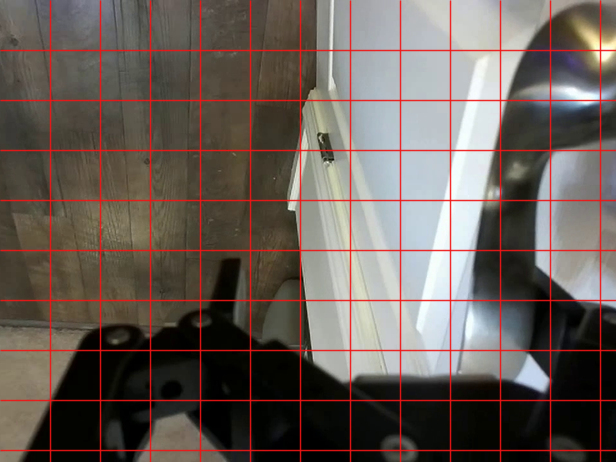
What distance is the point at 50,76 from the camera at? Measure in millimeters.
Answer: 1006 millimeters
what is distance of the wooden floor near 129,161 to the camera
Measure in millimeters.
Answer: 1153 millimeters
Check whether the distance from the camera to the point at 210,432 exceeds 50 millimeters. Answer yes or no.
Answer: Yes
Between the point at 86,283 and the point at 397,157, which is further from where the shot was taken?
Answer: The point at 86,283
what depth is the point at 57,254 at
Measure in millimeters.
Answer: 1323 millimeters
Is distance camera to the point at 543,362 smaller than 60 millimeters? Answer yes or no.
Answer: No
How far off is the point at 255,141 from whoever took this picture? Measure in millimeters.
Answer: 1152 millimeters
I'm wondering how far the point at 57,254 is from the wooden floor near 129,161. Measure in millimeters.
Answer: 404 millimeters
